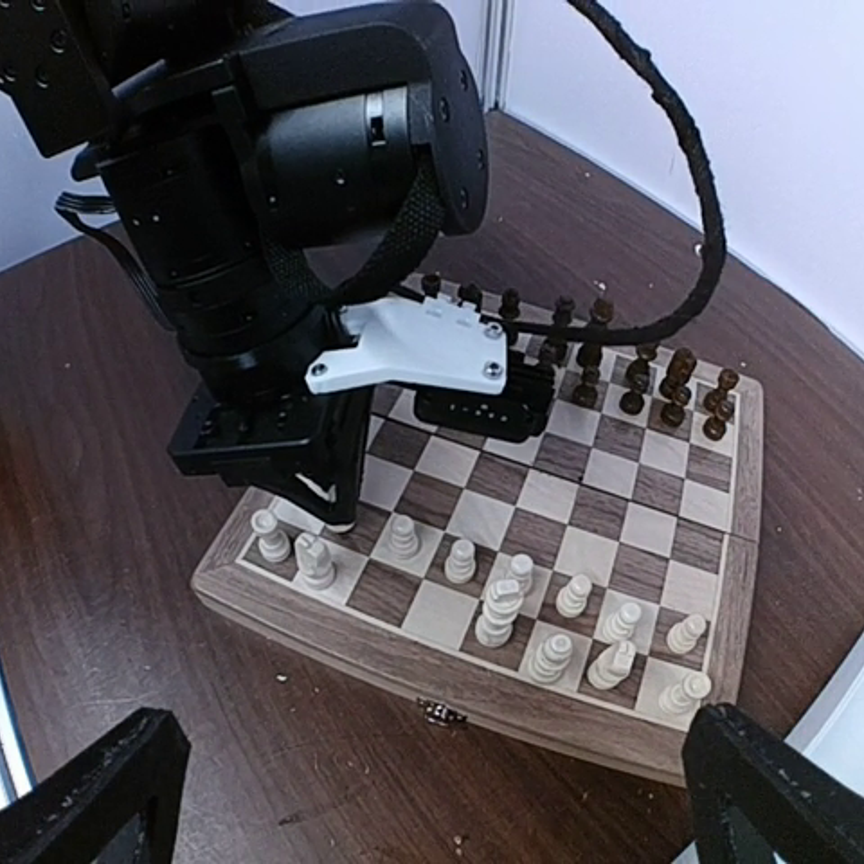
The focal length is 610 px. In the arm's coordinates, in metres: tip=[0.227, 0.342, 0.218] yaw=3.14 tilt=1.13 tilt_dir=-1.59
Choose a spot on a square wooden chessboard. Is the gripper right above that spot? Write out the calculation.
Square wooden chessboard: pixel (639, 504)
Where the gripper would land: (423, 828)
Gap right in the picture: about 0.126 m
Gap up in the picture: about 0.167 m
Picture right, in the arm's axes = (cos(yaw), sin(yaw)) = (cos(3.14), sin(3.14)) = (-1.000, 0.002)
Picture up, in the arm's axes = (-sin(yaw), cos(yaw)) = (-0.002, -1.000)
Move = gap right * picture right + gap up * picture up = 0.126 * (-1.000, 0.002) + 0.167 * (-0.002, -1.000) = (-0.126, -0.167) m
Target = tip + move = (0.227, 0.342) + (-0.126, -0.167) = (0.101, 0.175) m
Length of the move = sqrt((-0.126)^2 + (-0.167)^2) = 0.209 m
Lined up (within 0.02 m)? 0.209 >= 0.02, so no
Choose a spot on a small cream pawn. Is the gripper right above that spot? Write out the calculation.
Small cream pawn: pixel (683, 638)
Where the gripper would land: (423, 828)
Gap right in the picture: about 0.128 m
Gap up in the picture: about 0.080 m
Picture right, in the arm's axes = (cos(yaw), sin(yaw)) = (cos(3.14), sin(3.14)) = (-1.000, 0.002)
Picture up, in the arm's axes = (-sin(yaw), cos(yaw)) = (-0.002, -1.000)
Move = gap right * picture right + gap up * picture up = 0.128 * (-1.000, 0.002) + 0.080 * (-0.002, -1.000) = (-0.128, -0.080) m
Target = tip + move = (0.227, 0.342) + (-0.128, -0.080) = (0.099, 0.262) m
Length of the move = sqrt((-0.128)^2 + (-0.080)^2) = 0.151 m
Lined up (within 0.02 m)? 0.151 >= 0.02, so no
